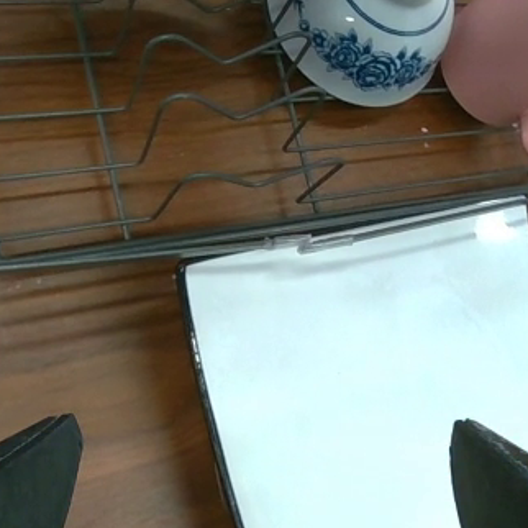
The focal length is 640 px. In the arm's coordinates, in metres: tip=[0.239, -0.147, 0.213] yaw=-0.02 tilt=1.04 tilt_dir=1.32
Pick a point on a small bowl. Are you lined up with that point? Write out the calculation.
Small bowl: pixel (373, 2)
Going straight down, the gripper lands at: (137, 425)
Error right in the picture ≈ 0.106 m
Error up in the picture ≈ 0.225 m
Picture right, in the arm's axes = (cos(yaw), sin(yaw)) = (cos(-0.02), sin(-0.02)) = (1.000, -0.020)
Picture up, in the arm's axes = (-sin(yaw), cos(yaw)) = (0.020, 1.000)
Move = error right * picture right + error up * picture up = 0.106 * (1.000, -0.020) + 0.225 * (0.020, 1.000) = (0.111, 0.223) m
Target = tip + move = (0.239, -0.147) + (0.111, 0.223) = (0.350, 0.076) m
Distance to move = sqrt(0.111^2 + 0.223^2) = 0.249 m
Lined up (within 0.02 m)? 0.249 >= 0.02, so no
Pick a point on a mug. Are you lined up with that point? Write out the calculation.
Mug: pixel (525, 43)
Going straight down, the gripper lands at: (137, 425)
Error right in the picture ≈ 0.195 m
Error up in the picture ≈ 0.214 m
Picture right, in the arm's axes = (cos(yaw), sin(yaw)) = (cos(-0.02), sin(-0.02)) = (1.000, -0.020)
Picture up, in the arm's axes = (-sin(yaw), cos(yaw)) = (0.020, 1.000)
Move = error right * picture right + error up * picture up = 0.195 * (1.000, -0.020) + 0.214 * (0.020, 1.000) = (0.199, 0.210) m
Target = tip + move = (0.239, -0.147) + (0.199, 0.210) = (0.438, 0.063) m
Distance to move = sqrt(0.199^2 + 0.210^2) = 0.289 m
Lined up (within 0.02 m)? 0.289 >= 0.02, so no
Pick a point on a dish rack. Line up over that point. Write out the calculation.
Dish rack: pixel (102, 117)
Going straight down, the gripper lands at: (137, 425)
Error right in the picture ≈ -0.025 m
Error up in the picture ≈ 0.167 m
Picture right, in the arm's axes = (cos(yaw), sin(yaw)) = (cos(-0.02), sin(-0.02)) = (1.000, -0.020)
Picture up, in the arm's axes = (-sin(yaw), cos(yaw)) = (0.020, 1.000)
Move = error right * picture right + error up * picture up = -0.025 * (1.000, -0.020) + 0.167 * (0.020, 1.000) = (-0.022, 0.168) m
Target = tip + move = (0.239, -0.147) + (-0.022, 0.168) = (0.217, 0.021) m
Distance to move = sqrt((-0.022)^2 + 0.168^2) = 0.169 m
Lined up before moving (within 0.02 m)? 0.169 >= 0.02, so no
